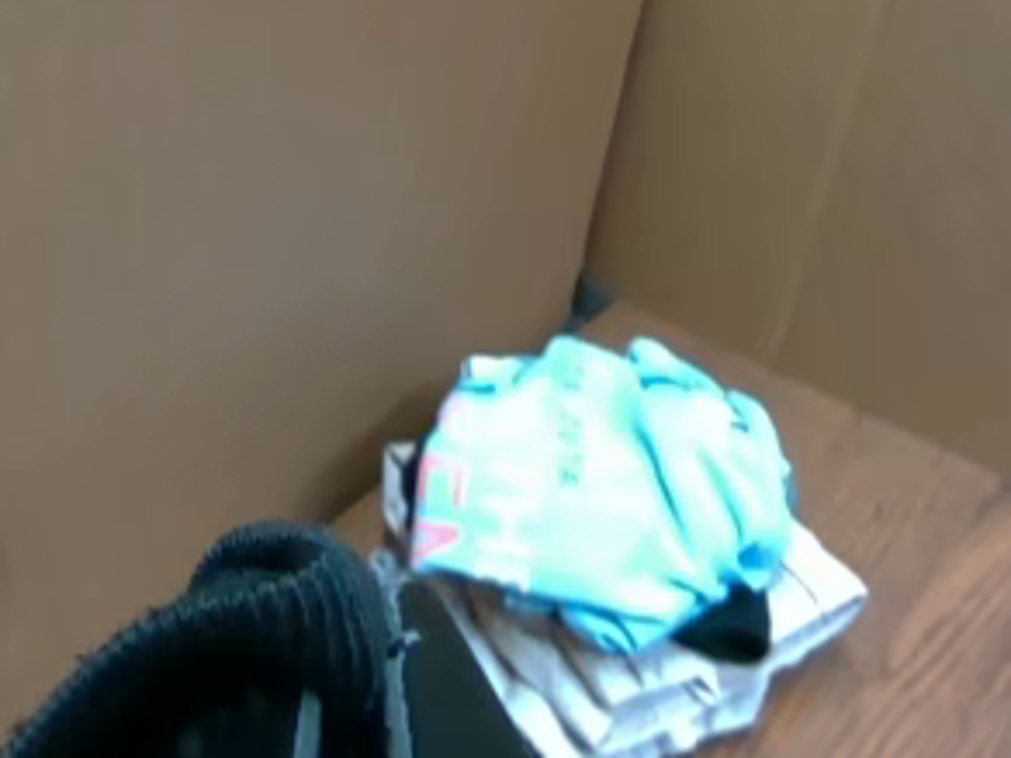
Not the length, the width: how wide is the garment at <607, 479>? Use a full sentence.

The estimated width of the garment at <607, 479> is 23.0 cm.

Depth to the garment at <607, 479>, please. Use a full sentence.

The garment at <607, 479> sits 70.5 cm from the camera.

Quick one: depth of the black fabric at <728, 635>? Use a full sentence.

The distance from the camera to the black fabric at <728, 635> is 69.0 cm.

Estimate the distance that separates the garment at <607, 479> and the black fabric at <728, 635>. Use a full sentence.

Taking depth into account, the garment at <607, 479> and the black fabric at <728, 635> are 11.9 cm apart.

